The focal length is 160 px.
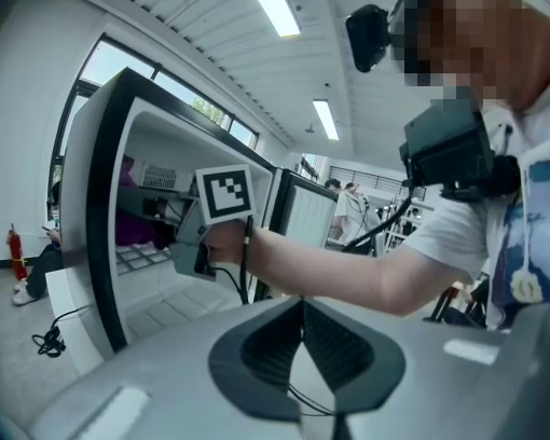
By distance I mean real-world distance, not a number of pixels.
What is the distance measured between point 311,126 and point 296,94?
0.646 m

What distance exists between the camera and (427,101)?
3.835ft

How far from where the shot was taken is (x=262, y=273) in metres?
0.242

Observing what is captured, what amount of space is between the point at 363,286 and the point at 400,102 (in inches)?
98.87

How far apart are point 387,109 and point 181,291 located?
9.317 feet

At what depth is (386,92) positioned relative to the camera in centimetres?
139.1

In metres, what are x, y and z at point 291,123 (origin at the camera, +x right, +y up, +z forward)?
(0.318, 2.106, 3.221)

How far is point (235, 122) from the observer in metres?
3.009

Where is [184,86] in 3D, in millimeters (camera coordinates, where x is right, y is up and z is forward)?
(-1383, 1922, 1875)

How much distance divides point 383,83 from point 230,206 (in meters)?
2.295

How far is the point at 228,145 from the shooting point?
0.233 meters

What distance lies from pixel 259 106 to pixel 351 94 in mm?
1817

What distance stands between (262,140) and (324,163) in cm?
167.0

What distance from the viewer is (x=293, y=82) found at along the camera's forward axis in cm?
187.2

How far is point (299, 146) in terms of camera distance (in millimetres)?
4097

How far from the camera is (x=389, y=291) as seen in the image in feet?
0.617

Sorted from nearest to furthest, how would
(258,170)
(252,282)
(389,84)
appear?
(258,170)
(252,282)
(389,84)

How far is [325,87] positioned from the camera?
1.786 metres

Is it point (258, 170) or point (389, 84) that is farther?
point (389, 84)

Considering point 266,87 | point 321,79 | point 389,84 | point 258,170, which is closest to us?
point 258,170

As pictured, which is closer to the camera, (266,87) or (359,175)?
(266,87)

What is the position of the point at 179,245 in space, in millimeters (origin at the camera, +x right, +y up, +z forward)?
(-121, -32, 194)

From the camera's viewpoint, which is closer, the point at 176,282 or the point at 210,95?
the point at 176,282
